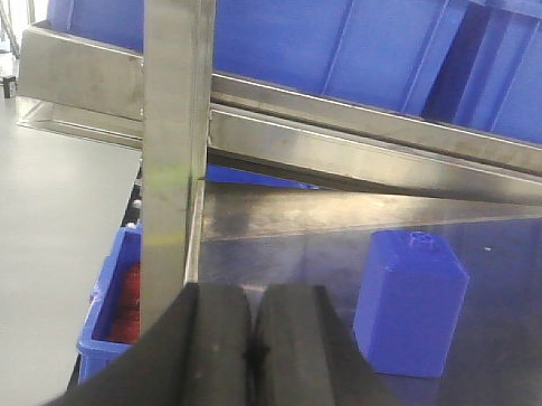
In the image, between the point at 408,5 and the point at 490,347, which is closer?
the point at 490,347

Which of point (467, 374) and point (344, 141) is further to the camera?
point (344, 141)

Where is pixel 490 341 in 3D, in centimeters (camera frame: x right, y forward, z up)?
(13.6, 35.7, -8.6)

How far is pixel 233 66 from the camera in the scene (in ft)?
1.962

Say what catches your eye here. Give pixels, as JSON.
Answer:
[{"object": "small blue bin", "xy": [107, 323]}]

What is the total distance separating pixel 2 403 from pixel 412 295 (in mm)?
1145

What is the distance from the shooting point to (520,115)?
64.7 cm

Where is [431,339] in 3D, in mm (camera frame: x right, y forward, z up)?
(86, 305, -73)

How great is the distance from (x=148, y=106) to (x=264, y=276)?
211 millimetres

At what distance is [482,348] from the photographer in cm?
35.0

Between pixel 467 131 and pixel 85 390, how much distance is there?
2.000ft

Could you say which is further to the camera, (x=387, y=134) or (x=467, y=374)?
(x=387, y=134)

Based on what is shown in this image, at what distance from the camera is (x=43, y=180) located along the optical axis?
2.232 metres

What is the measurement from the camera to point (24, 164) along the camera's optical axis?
236.0 centimetres

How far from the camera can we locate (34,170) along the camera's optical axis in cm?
232.0

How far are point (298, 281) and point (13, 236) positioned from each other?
1.646 meters

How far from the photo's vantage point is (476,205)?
588 mm

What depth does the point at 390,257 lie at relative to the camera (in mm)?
295
